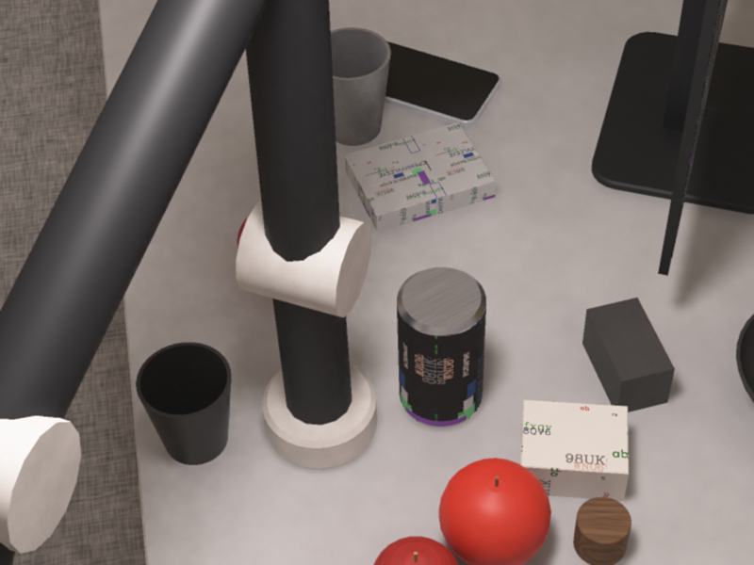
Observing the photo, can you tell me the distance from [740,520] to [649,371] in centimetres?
12.9

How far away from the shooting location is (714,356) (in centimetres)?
116.2

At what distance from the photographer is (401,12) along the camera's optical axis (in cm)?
146.5

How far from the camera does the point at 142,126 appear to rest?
28.17 inches

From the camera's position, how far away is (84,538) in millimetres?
1807

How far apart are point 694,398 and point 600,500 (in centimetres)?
14.8

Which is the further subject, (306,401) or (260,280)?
(306,401)

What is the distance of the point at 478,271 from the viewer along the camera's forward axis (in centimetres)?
123.0

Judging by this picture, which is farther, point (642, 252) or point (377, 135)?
point (377, 135)

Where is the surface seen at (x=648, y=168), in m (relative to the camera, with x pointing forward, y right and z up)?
(1.292, 0.245, 0.103)

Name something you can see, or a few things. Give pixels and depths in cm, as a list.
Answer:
- box (419,176): 127.7 cm
- block (628,355): 111.0 cm

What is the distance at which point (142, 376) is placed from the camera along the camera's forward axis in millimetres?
1073

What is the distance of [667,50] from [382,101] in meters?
0.298

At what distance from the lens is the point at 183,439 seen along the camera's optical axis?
107.1cm

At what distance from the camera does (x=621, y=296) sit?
120.7cm

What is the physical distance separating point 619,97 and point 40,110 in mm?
1260

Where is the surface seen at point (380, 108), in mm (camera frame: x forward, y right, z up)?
(1316, 3, 159)

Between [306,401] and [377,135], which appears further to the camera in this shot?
[377,135]
